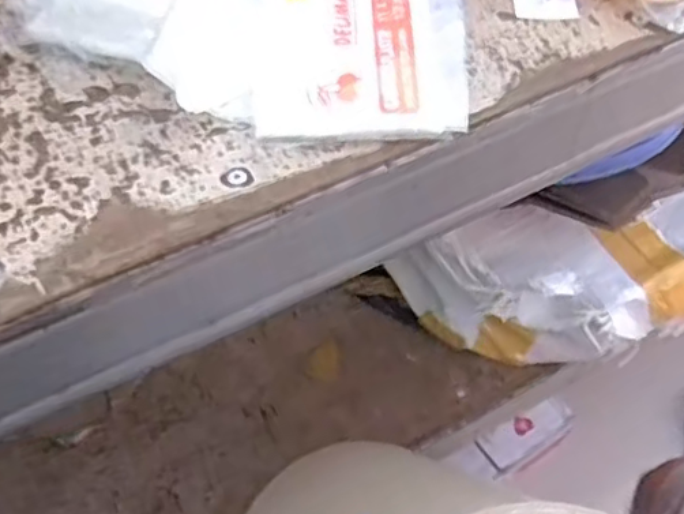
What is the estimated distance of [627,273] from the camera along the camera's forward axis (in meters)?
0.605

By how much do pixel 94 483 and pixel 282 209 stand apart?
44.1cm

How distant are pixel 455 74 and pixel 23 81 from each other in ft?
0.654

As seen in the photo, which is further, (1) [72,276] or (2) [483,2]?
(2) [483,2]

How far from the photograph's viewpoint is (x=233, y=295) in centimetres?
57.1

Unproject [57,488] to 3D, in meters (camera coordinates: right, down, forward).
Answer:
(-0.238, 0.194, 0.661)

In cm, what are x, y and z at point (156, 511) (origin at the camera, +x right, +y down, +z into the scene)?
(-15.5, 21.3, 65.6)

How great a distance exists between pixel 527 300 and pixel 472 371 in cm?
14.3

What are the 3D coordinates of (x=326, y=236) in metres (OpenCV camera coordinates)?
(-0.012, -0.016, 0.594)

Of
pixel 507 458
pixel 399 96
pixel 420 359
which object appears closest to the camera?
pixel 399 96

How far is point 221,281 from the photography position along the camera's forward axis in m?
0.566

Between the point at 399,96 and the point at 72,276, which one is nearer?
the point at 72,276

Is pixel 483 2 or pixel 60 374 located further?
pixel 60 374

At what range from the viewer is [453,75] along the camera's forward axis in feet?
1.169

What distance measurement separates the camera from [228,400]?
2.319 ft

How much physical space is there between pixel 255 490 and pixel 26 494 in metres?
0.189

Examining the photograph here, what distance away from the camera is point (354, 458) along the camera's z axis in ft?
2.157

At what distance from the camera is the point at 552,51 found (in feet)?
1.209

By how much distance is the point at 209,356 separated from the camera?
72.6 cm

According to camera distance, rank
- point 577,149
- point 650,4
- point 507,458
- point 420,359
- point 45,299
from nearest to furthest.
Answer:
point 45,299 < point 650,4 < point 577,149 < point 420,359 < point 507,458

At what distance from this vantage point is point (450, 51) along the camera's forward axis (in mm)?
366

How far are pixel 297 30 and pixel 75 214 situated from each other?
0.441 feet

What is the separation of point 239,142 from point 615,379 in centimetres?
117.2
